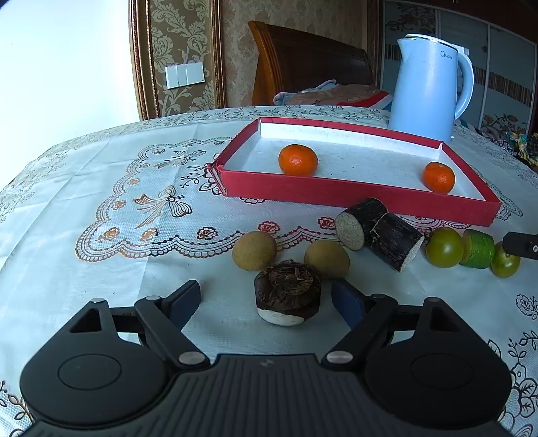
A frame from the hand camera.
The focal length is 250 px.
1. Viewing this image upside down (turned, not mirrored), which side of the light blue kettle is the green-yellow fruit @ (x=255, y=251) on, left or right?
right
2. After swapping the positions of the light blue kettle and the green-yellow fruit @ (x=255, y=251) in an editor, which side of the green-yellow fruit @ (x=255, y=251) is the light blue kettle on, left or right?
left
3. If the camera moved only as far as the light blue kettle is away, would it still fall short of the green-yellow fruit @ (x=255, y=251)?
no
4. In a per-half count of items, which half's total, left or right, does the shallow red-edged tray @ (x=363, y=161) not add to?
left
